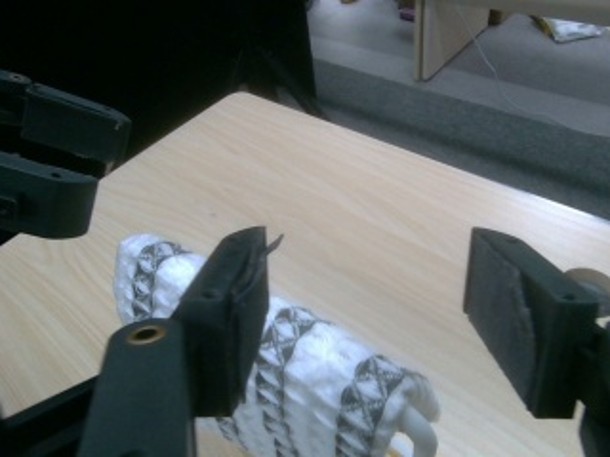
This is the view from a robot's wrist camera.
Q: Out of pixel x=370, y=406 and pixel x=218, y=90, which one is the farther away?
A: pixel x=218, y=90
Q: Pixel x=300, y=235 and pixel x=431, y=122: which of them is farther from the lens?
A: pixel x=431, y=122
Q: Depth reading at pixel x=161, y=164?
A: about 0.6 metres
